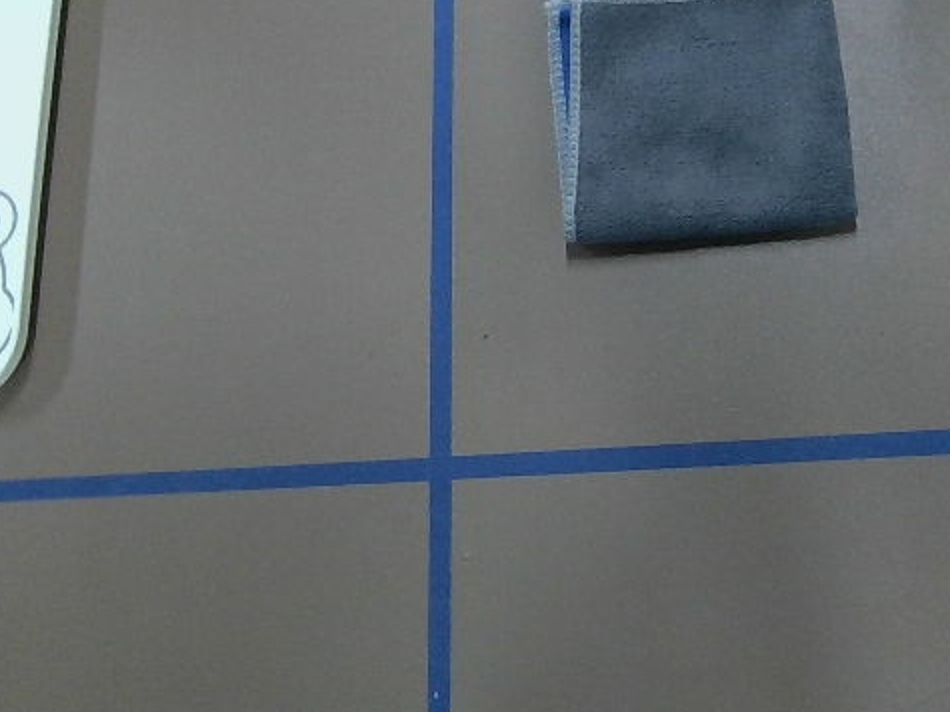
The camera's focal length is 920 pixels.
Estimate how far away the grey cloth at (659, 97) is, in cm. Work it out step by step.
Real span: about 12.7 cm
Opposite edges: (555, 108), (843, 80)
Span in the image = sqrt((843 - 555)^2 + (108 - 80)^2) = 289 px
Distance = focal length * real span / span in the image = 920 * 12.7 / 289 = 40.4 cm
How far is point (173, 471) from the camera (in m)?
0.42
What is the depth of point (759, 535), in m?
0.37
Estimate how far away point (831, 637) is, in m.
0.36
